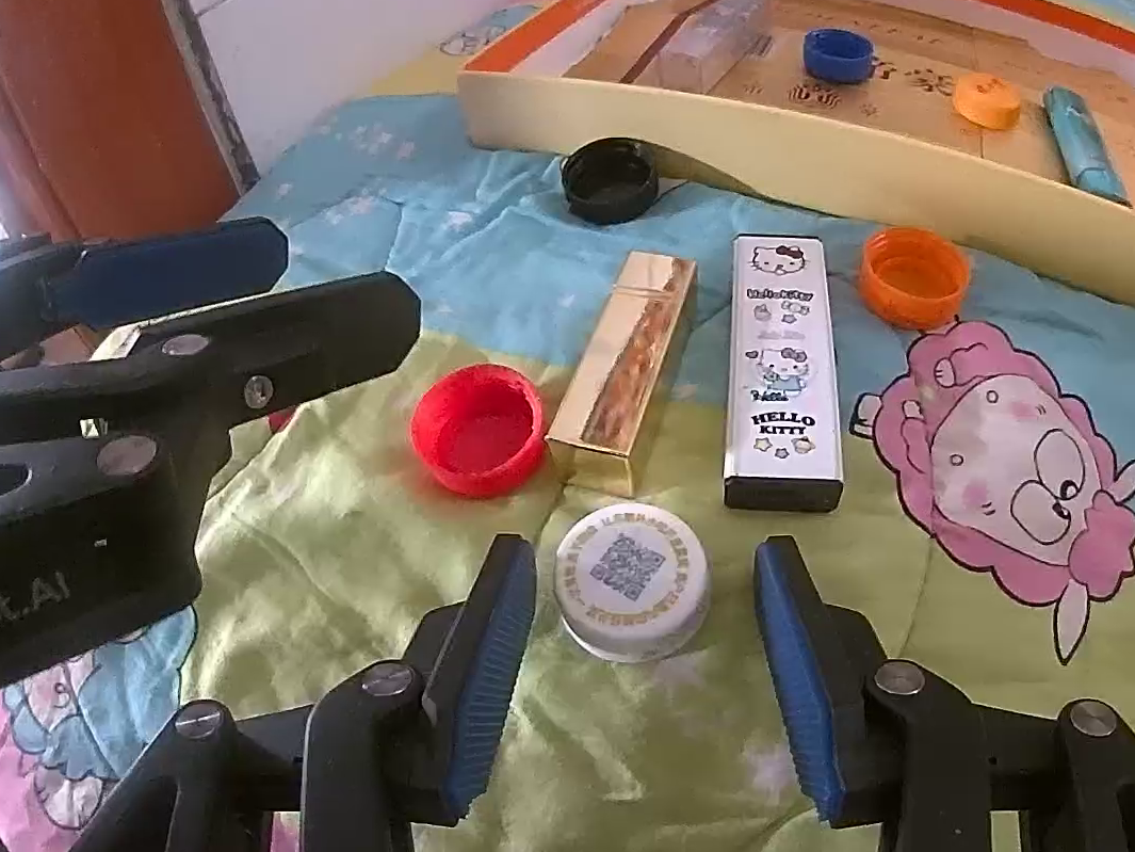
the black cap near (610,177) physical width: 0.031 metres
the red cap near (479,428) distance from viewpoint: 0.151 metres
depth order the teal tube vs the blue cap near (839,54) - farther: The blue cap
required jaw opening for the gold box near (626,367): 0.020 metres
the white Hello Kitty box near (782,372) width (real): 0.025 metres
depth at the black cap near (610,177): 0.202 metres
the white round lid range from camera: 0.117 metres
